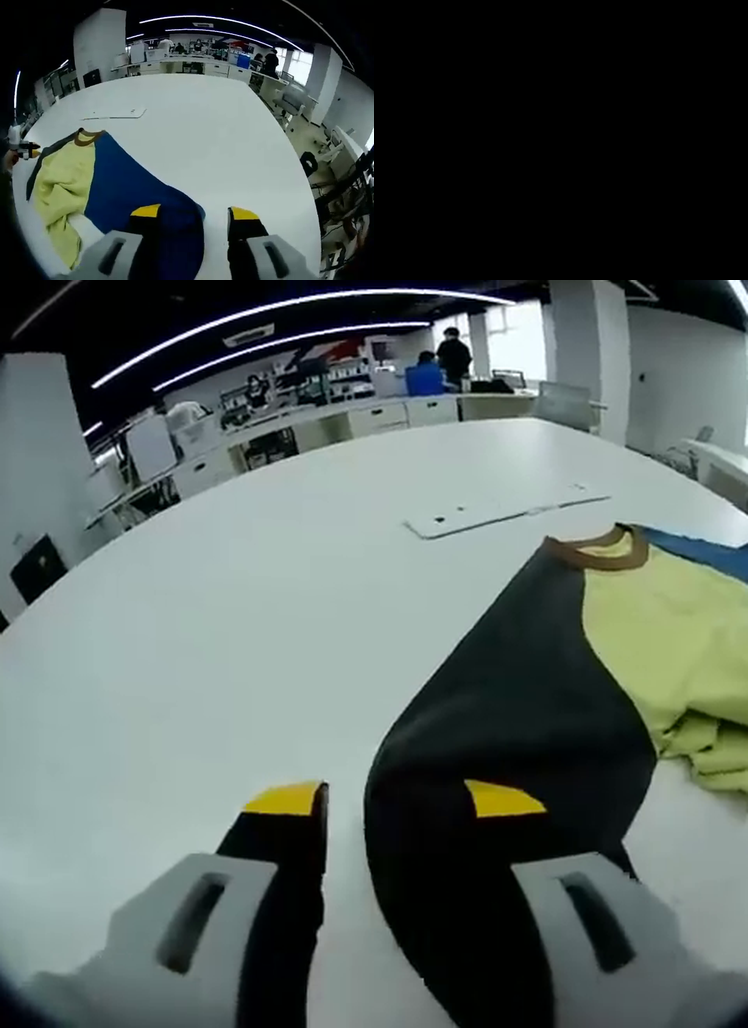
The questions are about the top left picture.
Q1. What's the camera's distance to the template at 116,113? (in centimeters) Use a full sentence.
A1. The template at 116,113 lies at roughly 34.5 cm from the camera.

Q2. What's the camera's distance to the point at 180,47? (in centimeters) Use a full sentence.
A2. The point at 180,47 lies at roughly 389.7 cm from the camera.

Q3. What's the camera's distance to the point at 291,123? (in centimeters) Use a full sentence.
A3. The point at 291,123 lies at roughly 199.8 cm from the camera.

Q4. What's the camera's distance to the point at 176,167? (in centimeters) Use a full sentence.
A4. The point at 176,167 lies at roughly 21.6 cm from the camera.

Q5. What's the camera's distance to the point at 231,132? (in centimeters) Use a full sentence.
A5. The point at 231,132 lies at roughly 29.6 cm from the camera.

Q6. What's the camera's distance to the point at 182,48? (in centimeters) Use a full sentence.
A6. The point at 182,48 lies at roughly 394.5 cm from the camera.

